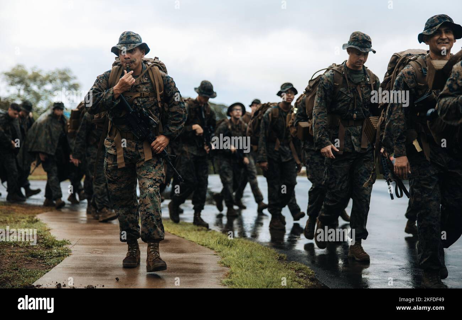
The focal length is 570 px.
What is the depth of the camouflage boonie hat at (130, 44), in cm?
579.7
